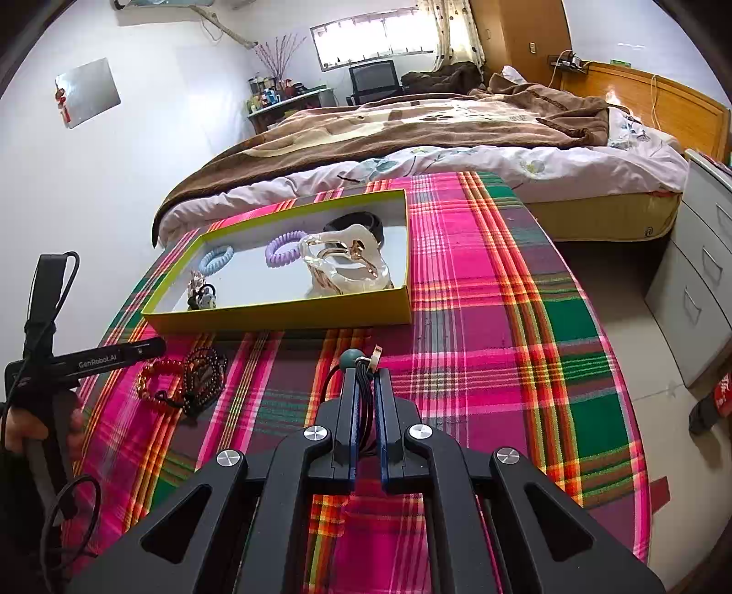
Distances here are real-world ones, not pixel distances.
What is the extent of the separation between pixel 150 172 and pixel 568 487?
1.960 m

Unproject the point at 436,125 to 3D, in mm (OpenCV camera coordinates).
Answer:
(246, -618, 792)

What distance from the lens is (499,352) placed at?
6.29 inches

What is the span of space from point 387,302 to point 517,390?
3.80 inches

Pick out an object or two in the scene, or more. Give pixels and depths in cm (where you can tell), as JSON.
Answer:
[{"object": "dark cord necklace", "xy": [364, 395]}, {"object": "green bead", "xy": [353, 357], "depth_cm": 13.8}, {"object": "bed", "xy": [433, 136], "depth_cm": 67.6}, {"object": "yellow-green box", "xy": [284, 317], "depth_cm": 20.0}]

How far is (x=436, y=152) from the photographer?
22.08 inches

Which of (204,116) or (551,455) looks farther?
(204,116)

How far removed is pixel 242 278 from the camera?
0.920 ft

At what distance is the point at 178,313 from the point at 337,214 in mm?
192

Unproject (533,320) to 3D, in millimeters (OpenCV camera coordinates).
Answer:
(115, 9, 167)

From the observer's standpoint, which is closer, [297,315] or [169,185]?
[297,315]

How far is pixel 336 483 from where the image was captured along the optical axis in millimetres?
60

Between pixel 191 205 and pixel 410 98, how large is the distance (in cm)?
153.8

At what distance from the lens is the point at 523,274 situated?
7.79 inches

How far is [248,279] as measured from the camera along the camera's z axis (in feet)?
0.905

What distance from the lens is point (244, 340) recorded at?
8.62 inches

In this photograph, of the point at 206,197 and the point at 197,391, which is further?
the point at 206,197

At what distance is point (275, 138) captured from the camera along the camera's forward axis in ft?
3.319
